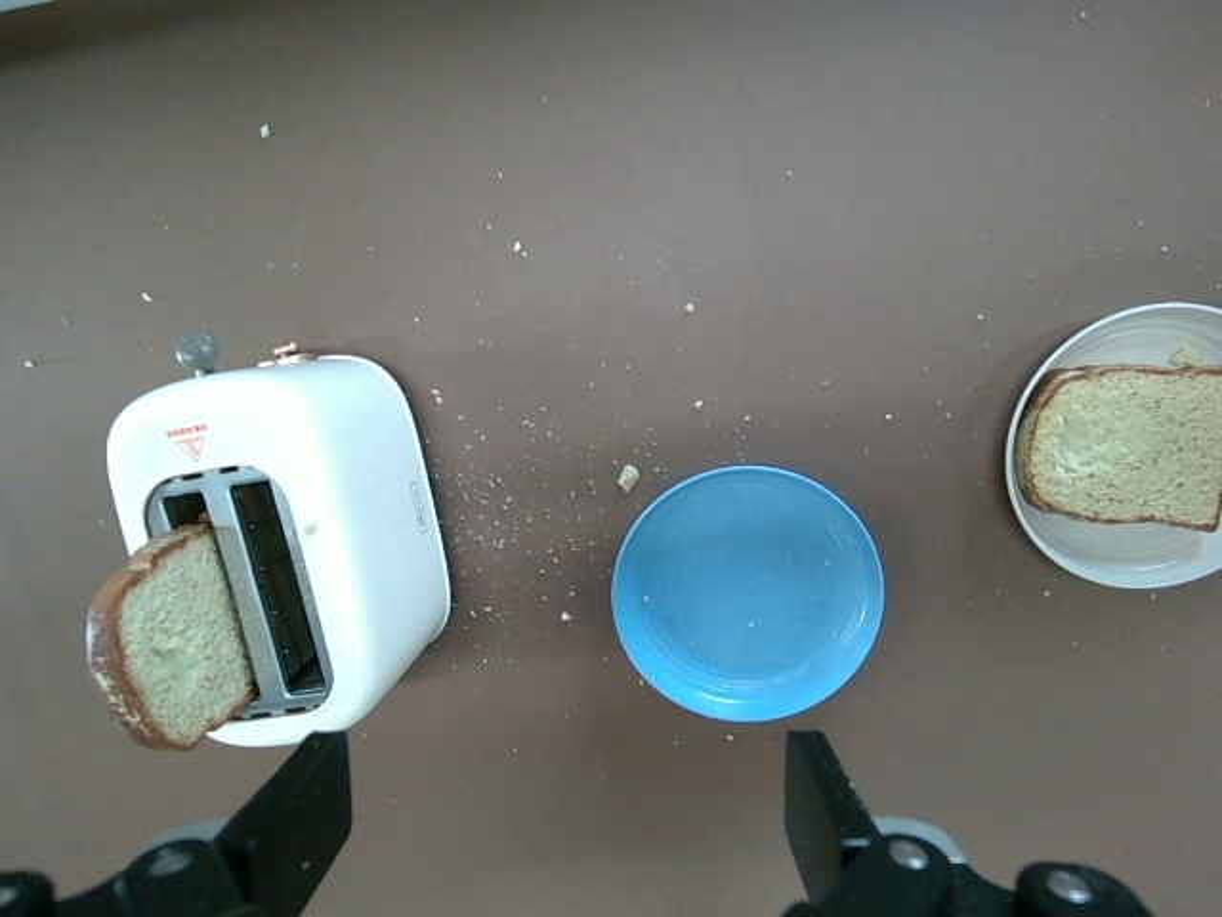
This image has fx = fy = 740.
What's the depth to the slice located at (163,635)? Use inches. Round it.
It's 15 in away.
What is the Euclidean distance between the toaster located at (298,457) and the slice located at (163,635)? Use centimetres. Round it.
Close to 11 cm.
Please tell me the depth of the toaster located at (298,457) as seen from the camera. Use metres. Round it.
Close to 0.40 m.
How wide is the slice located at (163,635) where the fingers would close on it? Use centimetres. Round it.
Close to 8 cm.
